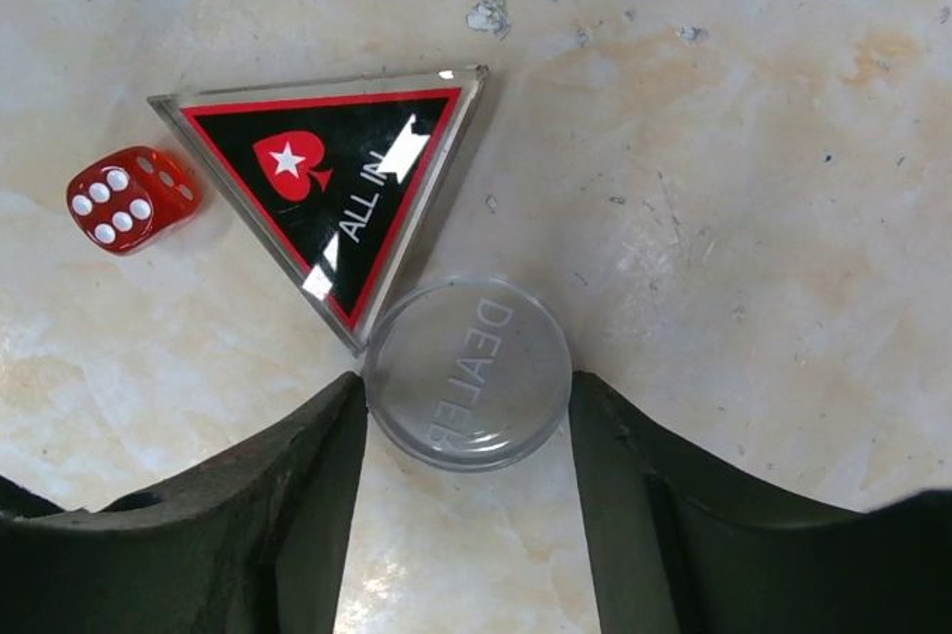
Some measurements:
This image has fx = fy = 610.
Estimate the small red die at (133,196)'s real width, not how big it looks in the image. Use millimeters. 23 mm
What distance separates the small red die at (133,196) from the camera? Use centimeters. Somewhere near 12.1 cm.
